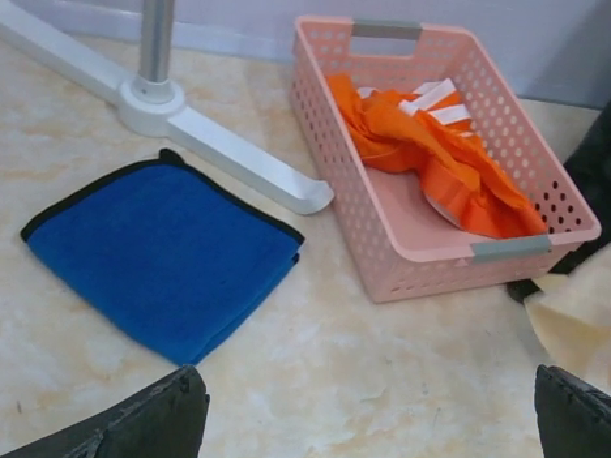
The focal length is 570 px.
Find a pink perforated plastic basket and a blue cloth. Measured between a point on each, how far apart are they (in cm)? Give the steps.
Pink perforated plastic basket: pixel (419, 259), depth ≈ 41.5 cm
Blue cloth: pixel (174, 256), depth ≈ 43.3 cm
Offset in the image plane ≈ 18.7 cm
Depth offset = 43.3 − 41.5 = 1.8 cm
Distance = √(offset in the image plane² + depth offset²) = √(18.7² + 1.8²) = 18.8 cm
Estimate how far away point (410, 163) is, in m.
0.541
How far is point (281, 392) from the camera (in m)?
0.421
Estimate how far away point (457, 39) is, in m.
0.611
